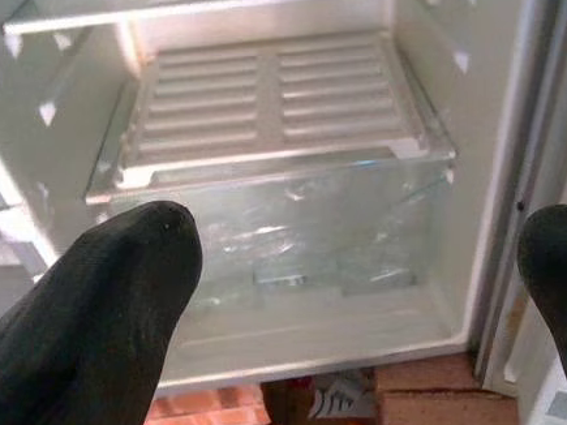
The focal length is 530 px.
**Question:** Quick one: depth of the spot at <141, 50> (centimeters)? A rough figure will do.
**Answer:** 70 cm

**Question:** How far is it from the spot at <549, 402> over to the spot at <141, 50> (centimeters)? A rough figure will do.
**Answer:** 61 cm

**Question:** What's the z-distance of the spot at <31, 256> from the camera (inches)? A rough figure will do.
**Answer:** 18 in

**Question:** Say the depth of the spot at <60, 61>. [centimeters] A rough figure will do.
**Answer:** 51 cm

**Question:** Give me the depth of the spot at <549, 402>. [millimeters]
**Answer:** 430 mm

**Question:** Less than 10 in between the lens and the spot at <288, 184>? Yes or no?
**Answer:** no

